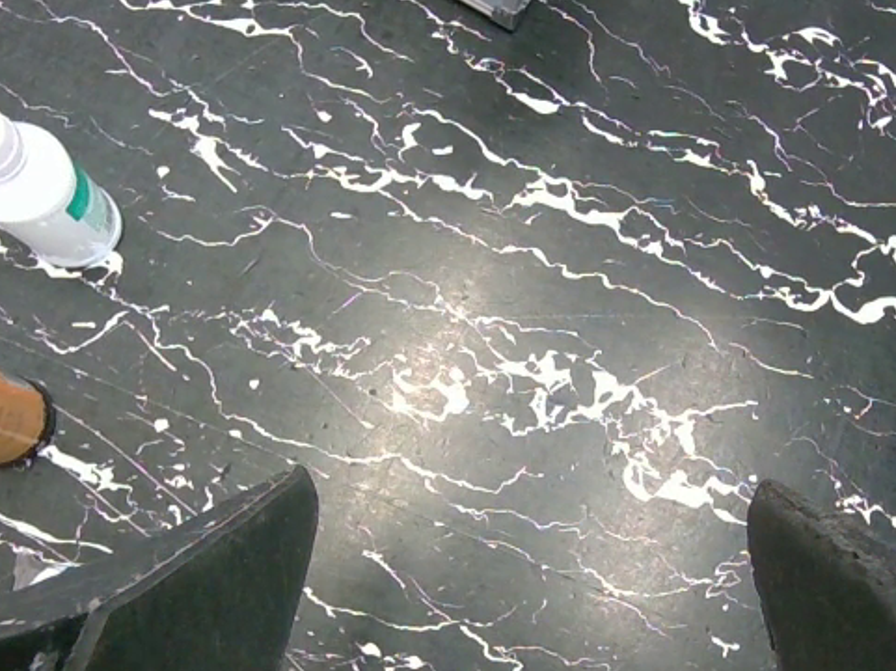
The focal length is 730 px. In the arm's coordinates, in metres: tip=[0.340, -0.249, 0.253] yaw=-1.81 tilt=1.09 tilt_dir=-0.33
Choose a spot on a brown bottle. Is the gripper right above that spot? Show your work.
Brown bottle: pixel (0, 412)
Going straight down, the gripper lands at: (451, 532)
Offset right in the picture: about -0.198 m
Offset up in the picture: about 0.046 m
Picture right, in the arm's axes = (cos(yaw), sin(yaw)) = (cos(-1.81), sin(-1.81)) = (-0.237, -0.972)
Picture up, in the arm's axes = (-sin(yaw), cos(yaw)) = (0.972, -0.237)
Move = offset right * picture right + offset up * picture up = -0.198 * (-0.237, -0.972) + 0.046 * (0.972, -0.237) = (0.092, 0.182) m
New position = tip + move = (0.340, -0.249) + (0.092, 0.182) = (0.432, -0.067) m
Distance to move = sqrt(0.092^2 + 0.182^2) = 0.204 m
Lined up (within 0.02 m)? 0.204 >= 0.02, so no
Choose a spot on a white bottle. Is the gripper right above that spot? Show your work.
White bottle: pixel (17, 179)
Going straight down, the gripper lands at: (451, 532)
Offset right in the picture: about -0.189 m
Offset up in the picture: about 0.138 m
Picture right, in the arm's axes = (cos(yaw), sin(yaw)) = (cos(-1.81), sin(-1.81)) = (-0.237, -0.972)
Picture up, in the arm's axes = (-sin(yaw), cos(yaw)) = (0.972, -0.237)
Move = offset right * picture right + offset up * picture up = -0.189 * (-0.237, -0.972) + 0.138 * (0.972, -0.237) = (0.179, 0.151) m
New position = tip + move = (0.340, -0.249) + (0.179, 0.151) = (0.519, -0.098) m
Distance to move = sqrt(0.179^2 + 0.151^2) = 0.234 m
Lined up (within 0.02 m)? 0.234 >= 0.02, so no
